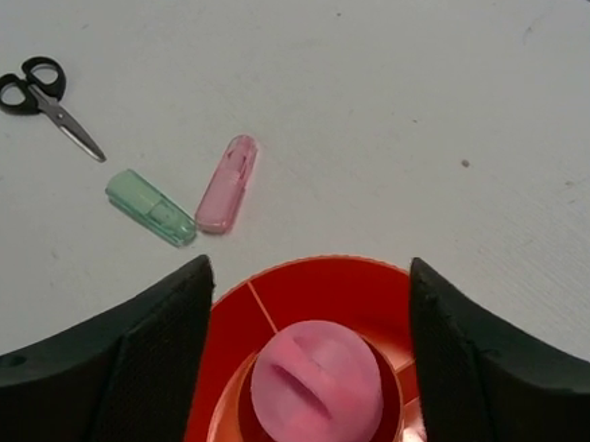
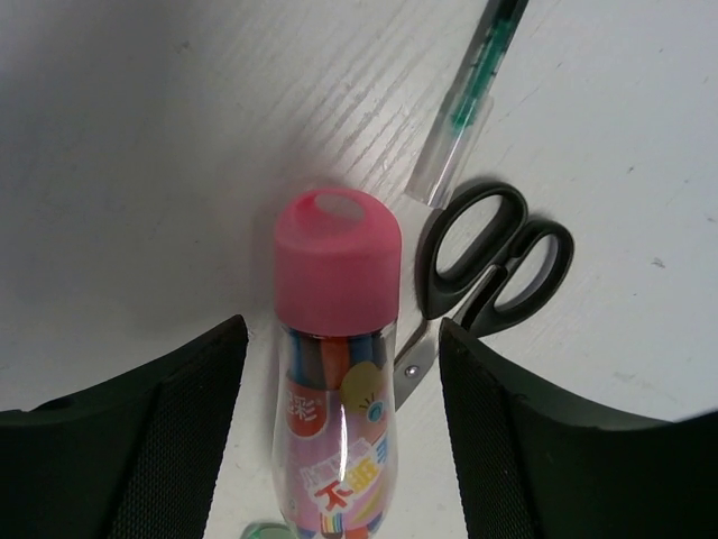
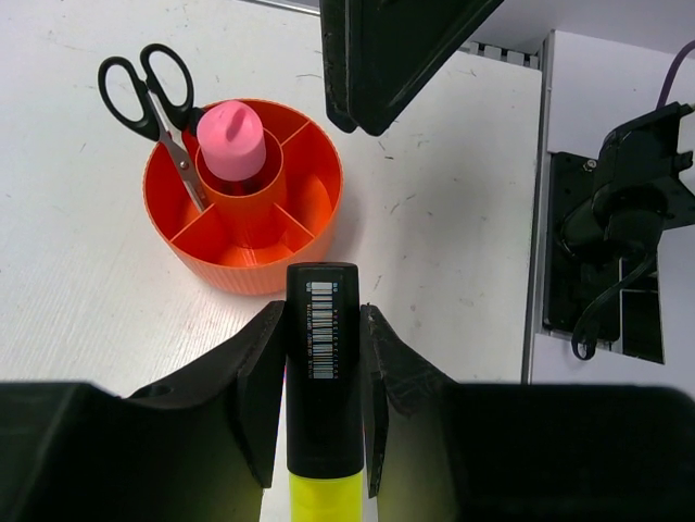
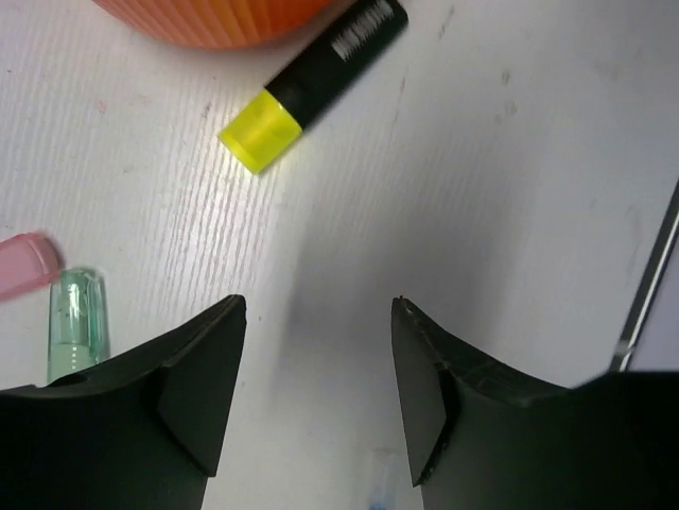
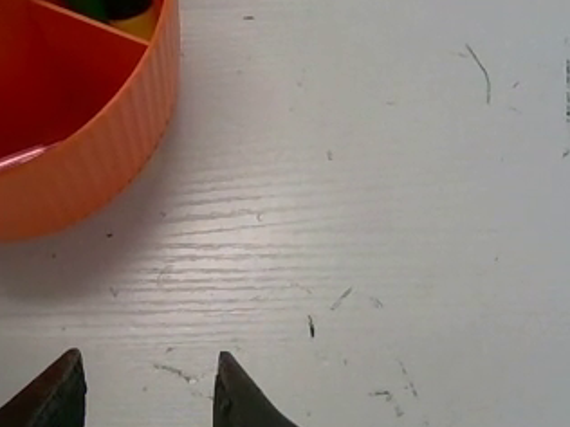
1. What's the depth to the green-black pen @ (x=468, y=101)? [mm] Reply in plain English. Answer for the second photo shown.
Looks like 153 mm.
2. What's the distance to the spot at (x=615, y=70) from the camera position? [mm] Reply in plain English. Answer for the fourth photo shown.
Estimated at 211 mm.
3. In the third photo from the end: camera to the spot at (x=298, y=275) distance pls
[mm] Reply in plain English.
138 mm, roughly.
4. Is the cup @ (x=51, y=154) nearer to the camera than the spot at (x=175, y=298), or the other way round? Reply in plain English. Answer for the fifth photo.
Should be the cup @ (x=51, y=154).
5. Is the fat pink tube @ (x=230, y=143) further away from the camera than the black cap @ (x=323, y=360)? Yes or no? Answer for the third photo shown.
Yes
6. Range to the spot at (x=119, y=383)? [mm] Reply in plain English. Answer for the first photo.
Estimated at 90 mm.
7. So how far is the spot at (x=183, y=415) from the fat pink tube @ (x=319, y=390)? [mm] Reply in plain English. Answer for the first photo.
It comes to 46 mm.
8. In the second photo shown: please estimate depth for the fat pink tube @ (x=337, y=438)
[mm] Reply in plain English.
Roughly 150 mm.
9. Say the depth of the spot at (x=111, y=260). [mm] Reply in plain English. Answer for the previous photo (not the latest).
Close to 214 mm.
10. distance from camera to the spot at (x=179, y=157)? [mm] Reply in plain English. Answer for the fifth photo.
About 307 mm from the camera.
